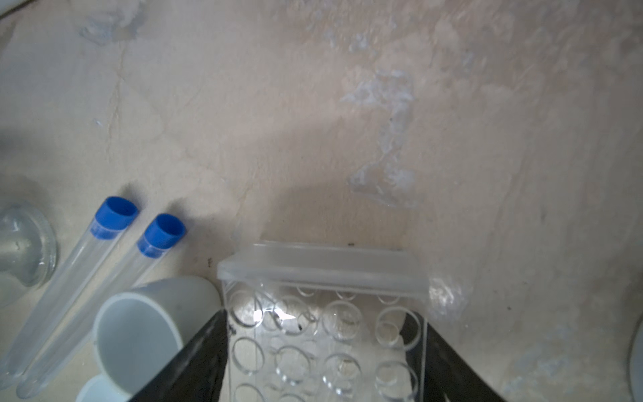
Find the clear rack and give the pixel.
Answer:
(324,275)

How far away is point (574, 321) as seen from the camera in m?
0.099

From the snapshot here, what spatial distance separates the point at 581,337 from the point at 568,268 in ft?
0.098

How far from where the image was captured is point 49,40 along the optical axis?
132mm

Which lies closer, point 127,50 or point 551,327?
point 551,327

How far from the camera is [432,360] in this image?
7.3cm

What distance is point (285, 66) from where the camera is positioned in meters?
0.110

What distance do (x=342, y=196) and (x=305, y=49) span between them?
0.224 feet

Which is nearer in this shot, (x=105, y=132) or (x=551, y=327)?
(x=551, y=327)

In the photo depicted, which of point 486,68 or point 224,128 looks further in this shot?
point 224,128

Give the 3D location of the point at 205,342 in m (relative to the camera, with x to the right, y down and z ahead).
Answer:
(-0.037, 0.045, 0.076)

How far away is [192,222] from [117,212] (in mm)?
37

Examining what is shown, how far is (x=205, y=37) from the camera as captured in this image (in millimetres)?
116

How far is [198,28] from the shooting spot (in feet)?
0.382

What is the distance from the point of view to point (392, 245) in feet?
0.356

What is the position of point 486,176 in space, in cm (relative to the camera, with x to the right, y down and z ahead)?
(7.4, -0.9, 10.0)

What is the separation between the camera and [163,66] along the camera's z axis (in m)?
0.121

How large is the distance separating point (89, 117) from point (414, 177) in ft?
0.601
